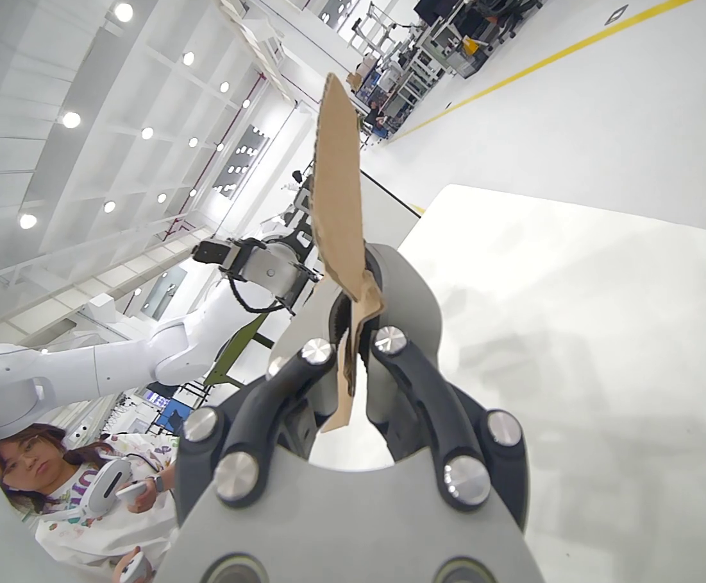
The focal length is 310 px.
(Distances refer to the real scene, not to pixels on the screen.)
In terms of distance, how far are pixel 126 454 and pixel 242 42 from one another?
6.22 meters

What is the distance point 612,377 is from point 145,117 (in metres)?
6.12

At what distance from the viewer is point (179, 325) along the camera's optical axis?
568mm

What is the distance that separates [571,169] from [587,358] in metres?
1.36

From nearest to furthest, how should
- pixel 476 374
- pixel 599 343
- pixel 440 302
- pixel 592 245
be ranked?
1. pixel 599 343
2. pixel 592 245
3. pixel 476 374
4. pixel 440 302

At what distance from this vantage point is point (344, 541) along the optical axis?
0.06 meters

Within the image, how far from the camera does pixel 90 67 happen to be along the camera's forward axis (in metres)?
3.56

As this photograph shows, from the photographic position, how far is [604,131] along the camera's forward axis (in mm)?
1114

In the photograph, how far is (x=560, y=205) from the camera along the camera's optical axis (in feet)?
1.04

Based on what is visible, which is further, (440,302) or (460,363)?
(440,302)

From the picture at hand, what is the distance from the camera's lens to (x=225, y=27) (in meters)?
4.55

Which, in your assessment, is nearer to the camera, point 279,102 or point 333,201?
point 333,201

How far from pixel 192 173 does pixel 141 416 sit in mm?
4465

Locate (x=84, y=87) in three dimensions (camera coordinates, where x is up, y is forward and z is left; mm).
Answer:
(2605, 3647, 3493)

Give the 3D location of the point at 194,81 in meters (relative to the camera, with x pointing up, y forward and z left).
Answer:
(3.442, 4.759, 2.623)

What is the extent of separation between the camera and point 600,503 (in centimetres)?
17.2

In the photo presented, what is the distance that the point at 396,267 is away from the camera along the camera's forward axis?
114 millimetres

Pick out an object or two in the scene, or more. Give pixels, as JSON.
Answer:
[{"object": "carton", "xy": [338, 195]}]
